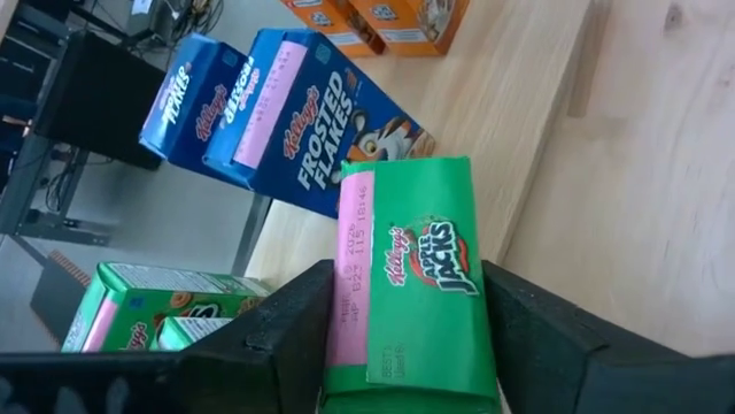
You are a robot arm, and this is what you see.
Point x=469, y=221 is at a depth of 10.0 centimeters.
From the camera's viewpoint, the closer of point x=63, y=268 and the green cereal box at x=414, y=276 is the green cereal box at x=414, y=276.
Taking depth into account, the green cereal box at x=414, y=276 and the pink strip at x=347, y=304 are 1.8 centimeters apart.
The depth of the pink strip at x=347, y=304 is 9.1 centimeters.
Of point x=308, y=83 and point x=388, y=44, the lower depth value goes to point x=308, y=83.
Point x=629, y=328 lies at roughly 20.5 centimeters from the camera.
